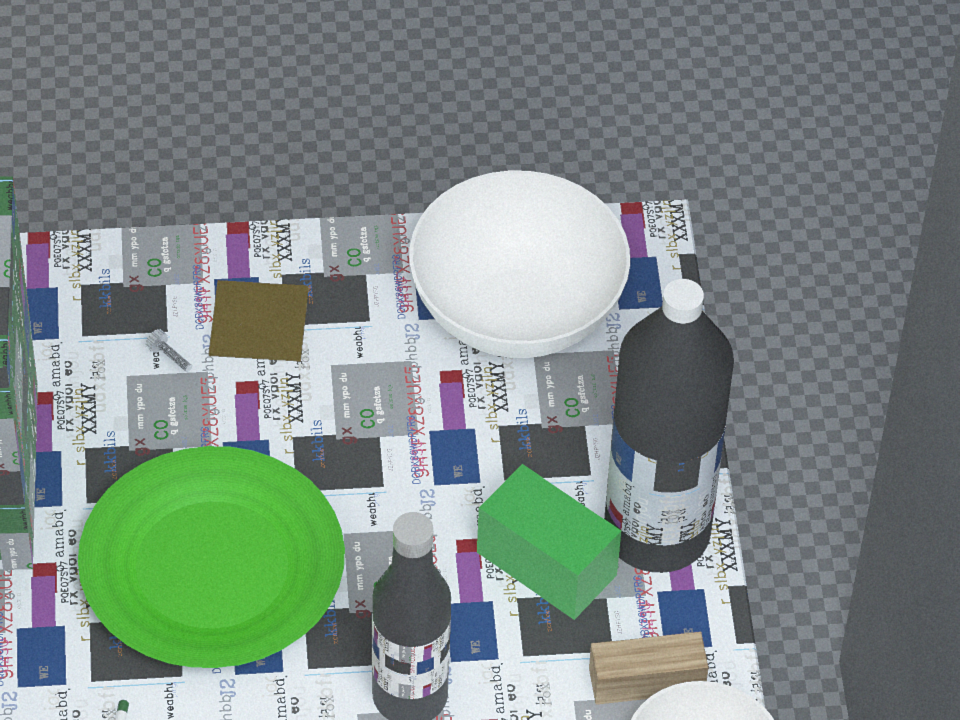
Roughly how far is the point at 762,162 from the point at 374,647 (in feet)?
5.16

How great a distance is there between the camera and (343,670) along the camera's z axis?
2.95m

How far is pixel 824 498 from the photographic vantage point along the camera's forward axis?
13.221 feet

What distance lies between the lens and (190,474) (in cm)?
304.1

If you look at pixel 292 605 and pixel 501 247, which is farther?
pixel 501 247

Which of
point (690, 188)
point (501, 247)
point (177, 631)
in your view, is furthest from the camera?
point (690, 188)

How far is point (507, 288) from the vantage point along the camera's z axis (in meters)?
3.17

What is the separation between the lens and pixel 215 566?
3.00 m

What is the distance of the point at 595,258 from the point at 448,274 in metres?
0.13

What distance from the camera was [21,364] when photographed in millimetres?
2927

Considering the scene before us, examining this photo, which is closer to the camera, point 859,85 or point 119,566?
point 119,566

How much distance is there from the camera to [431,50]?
4.40m

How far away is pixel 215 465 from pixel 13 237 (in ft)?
0.94

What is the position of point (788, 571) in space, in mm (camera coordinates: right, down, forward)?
(330, 226, 3972)

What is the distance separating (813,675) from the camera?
3.89 m

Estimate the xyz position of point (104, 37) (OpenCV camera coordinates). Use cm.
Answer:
(-44.4, -38.2, 440.1)

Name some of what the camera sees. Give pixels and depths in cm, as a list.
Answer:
- tile (258, 320): 314.7 cm
- bowl (519, 262): 319.0 cm

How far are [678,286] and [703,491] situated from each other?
0.22m
